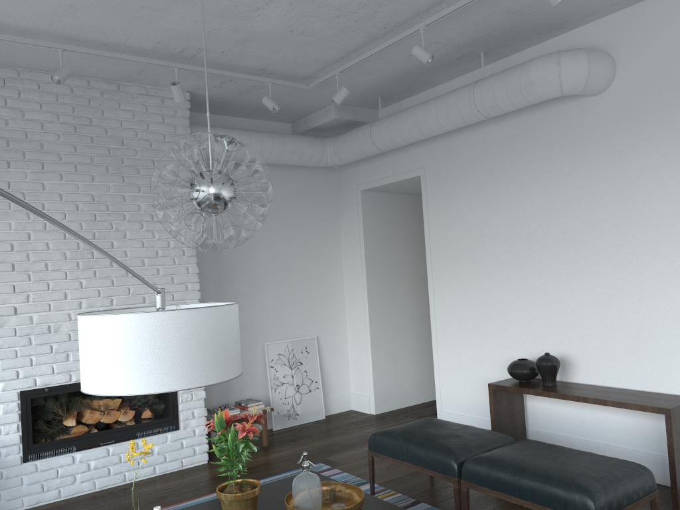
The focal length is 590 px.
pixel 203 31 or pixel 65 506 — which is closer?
pixel 203 31

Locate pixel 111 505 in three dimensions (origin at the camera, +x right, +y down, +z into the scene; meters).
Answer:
(-1.62, 1.78, 4.18)

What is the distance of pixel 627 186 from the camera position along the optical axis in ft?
13.3

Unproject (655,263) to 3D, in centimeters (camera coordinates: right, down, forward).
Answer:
(210, 6, 392)

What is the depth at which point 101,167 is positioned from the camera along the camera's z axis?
4.67m

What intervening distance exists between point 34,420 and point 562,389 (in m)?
3.81

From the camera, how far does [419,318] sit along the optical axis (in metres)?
6.85

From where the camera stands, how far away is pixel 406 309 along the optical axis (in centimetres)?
673

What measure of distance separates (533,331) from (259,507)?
272 cm

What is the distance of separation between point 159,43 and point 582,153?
10.3 feet

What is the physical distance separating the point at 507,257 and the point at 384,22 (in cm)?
213

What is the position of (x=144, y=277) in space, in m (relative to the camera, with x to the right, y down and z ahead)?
(-1.60, 0.19, 4.83)

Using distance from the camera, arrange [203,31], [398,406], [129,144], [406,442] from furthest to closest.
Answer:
[398,406]
[129,144]
[406,442]
[203,31]

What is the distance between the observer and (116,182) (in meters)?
4.74

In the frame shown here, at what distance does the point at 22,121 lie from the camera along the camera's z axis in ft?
14.3

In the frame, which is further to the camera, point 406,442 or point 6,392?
point 6,392

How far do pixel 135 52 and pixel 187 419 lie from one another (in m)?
2.93

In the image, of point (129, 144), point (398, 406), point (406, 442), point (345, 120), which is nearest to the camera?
point (406, 442)

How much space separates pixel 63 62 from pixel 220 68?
114 centimetres

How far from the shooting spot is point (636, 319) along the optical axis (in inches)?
159

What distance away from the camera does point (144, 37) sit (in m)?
4.00

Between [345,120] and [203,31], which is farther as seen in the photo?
[345,120]

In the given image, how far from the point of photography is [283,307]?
6.25 meters
